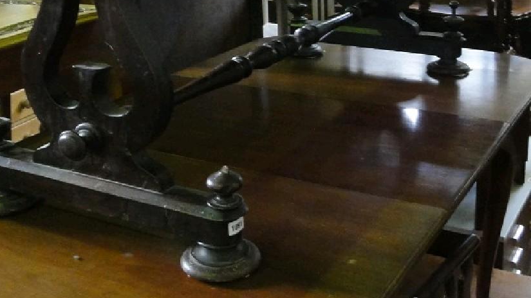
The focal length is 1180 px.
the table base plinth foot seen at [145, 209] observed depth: 222 cm
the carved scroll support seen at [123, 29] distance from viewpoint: 219 cm
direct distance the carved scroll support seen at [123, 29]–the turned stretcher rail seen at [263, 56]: 65 cm
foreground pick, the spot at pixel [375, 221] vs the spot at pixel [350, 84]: the spot at pixel [375, 221]
